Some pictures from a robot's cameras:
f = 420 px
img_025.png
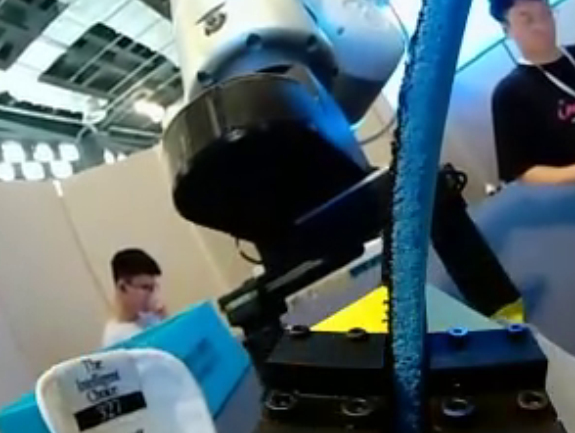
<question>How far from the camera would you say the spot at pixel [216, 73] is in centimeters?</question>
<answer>around 21.4cm</answer>
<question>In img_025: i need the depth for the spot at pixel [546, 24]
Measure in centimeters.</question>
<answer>around 99.3cm</answer>
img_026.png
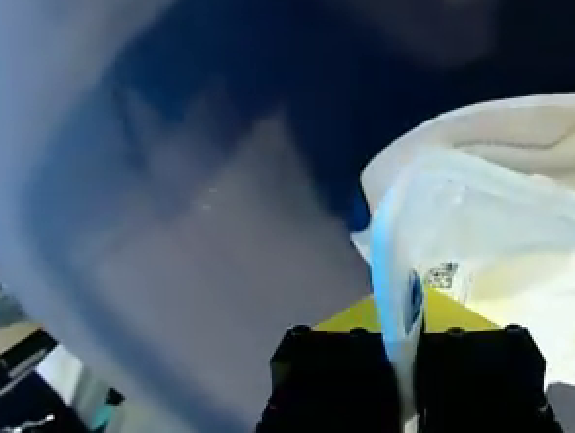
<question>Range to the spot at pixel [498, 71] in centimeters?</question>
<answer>around 15.3cm</answer>
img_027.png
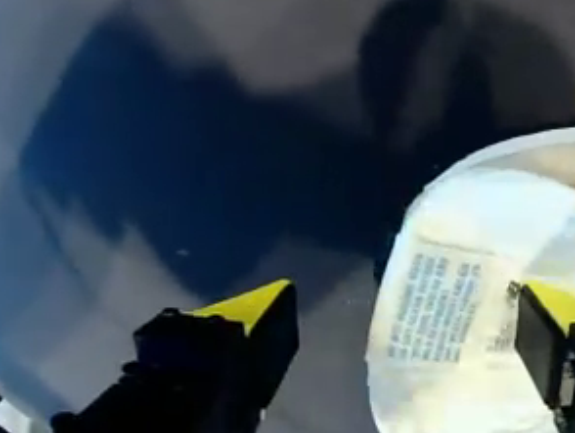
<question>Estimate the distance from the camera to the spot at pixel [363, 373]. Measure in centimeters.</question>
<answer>around 22.2cm</answer>
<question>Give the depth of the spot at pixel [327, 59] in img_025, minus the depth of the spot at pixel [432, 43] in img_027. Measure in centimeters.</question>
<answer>7.4cm</answer>
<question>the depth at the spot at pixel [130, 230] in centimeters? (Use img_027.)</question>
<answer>around 23.0cm</answer>
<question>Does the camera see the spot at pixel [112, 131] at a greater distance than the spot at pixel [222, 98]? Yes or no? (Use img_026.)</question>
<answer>yes</answer>
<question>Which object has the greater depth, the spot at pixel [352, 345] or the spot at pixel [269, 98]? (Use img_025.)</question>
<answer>the spot at pixel [269, 98]</answer>
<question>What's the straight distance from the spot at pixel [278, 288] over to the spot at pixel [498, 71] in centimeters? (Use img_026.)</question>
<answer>around 17.9cm</answer>
